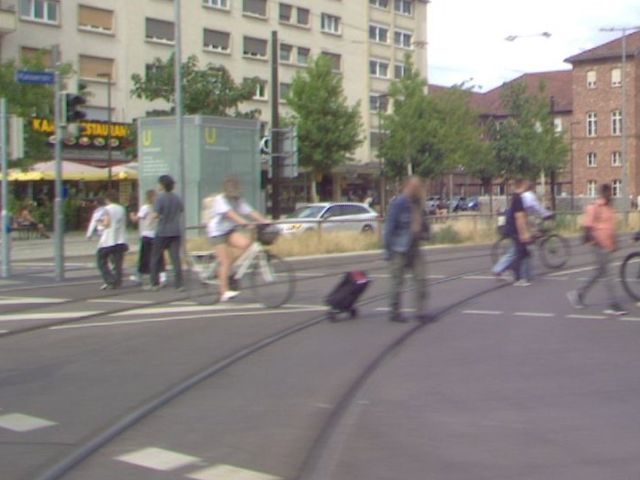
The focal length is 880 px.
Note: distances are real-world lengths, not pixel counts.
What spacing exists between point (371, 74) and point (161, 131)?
3939 cm

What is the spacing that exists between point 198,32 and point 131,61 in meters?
5.43

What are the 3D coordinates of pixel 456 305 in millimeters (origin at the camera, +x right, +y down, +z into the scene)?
(1977, 914, 12639)

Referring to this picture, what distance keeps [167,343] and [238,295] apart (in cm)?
309

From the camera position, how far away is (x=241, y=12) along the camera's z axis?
61.4 m

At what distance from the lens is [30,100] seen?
118 ft

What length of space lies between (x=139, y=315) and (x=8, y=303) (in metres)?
2.81

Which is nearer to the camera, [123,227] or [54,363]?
[54,363]

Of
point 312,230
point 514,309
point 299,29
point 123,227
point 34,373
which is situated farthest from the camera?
point 299,29

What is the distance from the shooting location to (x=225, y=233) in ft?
42.9

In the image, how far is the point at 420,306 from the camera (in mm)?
10999

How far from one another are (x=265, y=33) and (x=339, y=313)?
5401 cm

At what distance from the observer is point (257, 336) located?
33.4ft

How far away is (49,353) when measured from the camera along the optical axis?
945 cm

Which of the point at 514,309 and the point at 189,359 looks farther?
the point at 514,309

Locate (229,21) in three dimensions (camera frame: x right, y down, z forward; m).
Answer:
(-5.79, -14.08, 60.77)

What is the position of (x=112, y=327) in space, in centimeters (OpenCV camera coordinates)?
(-235, 98, 1115)

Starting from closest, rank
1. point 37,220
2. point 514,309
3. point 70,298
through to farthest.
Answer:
point 514,309, point 70,298, point 37,220

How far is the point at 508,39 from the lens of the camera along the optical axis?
66.2ft

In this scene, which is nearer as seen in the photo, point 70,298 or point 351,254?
point 70,298

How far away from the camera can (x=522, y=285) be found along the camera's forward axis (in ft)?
48.9

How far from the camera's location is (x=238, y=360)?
8.91 m

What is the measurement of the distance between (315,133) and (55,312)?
2741 cm
